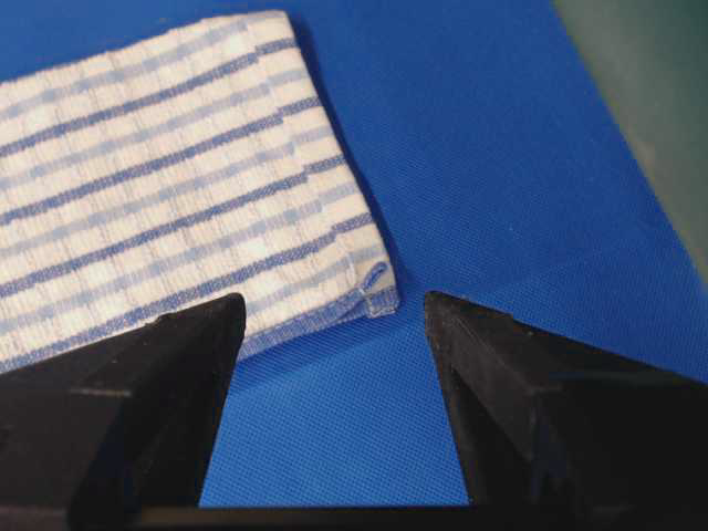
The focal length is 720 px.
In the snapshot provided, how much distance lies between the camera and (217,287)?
10.48 inches

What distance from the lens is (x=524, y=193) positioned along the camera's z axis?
11.57 inches

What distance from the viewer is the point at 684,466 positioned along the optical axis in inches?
2.91

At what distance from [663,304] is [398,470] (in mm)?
126

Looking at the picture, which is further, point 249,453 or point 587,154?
point 587,154

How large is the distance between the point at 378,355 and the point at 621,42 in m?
0.183

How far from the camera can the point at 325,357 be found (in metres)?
0.263

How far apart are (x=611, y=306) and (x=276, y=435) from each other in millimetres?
139

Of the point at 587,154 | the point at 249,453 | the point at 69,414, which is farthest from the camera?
the point at 587,154

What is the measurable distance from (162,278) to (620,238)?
182 mm

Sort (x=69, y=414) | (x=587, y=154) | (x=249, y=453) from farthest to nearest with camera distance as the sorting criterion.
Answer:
(x=587, y=154)
(x=249, y=453)
(x=69, y=414)

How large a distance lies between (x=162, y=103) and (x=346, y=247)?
3.73 inches

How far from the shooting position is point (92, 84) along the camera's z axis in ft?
0.938

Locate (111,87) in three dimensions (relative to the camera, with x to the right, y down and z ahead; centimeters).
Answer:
(-9.5, -7.5, 28.6)

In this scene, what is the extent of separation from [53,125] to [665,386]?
25.4 cm

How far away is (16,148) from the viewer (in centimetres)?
27.4

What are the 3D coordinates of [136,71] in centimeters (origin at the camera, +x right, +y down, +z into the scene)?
(-8.6, -8.3, 29.0)

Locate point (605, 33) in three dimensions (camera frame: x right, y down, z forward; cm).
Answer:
(11.5, -10.9, 32.3)

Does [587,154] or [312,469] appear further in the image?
[587,154]

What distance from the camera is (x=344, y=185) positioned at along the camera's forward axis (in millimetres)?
282

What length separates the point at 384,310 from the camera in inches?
10.63

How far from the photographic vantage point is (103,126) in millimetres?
281

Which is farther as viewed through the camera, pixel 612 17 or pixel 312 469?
pixel 612 17
